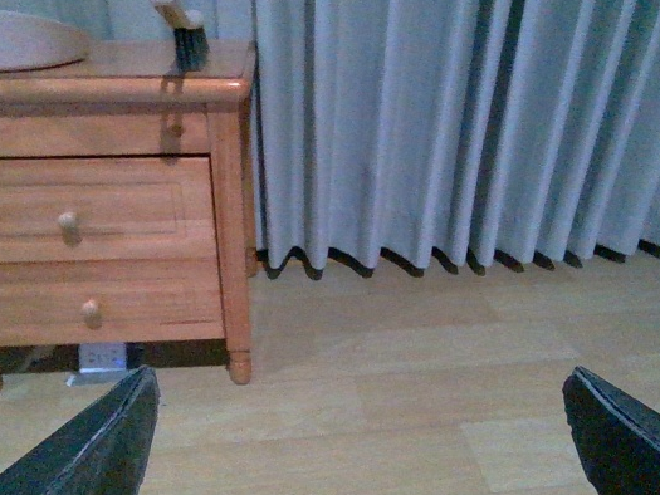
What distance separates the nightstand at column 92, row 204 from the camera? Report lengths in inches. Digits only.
26.4
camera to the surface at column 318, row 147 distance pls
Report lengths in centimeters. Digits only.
94.8
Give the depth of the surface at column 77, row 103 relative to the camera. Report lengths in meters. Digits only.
0.608
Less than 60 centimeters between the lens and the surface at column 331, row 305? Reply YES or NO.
NO
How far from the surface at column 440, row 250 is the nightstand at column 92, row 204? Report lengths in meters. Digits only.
0.769
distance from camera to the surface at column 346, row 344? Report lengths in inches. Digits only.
39.9
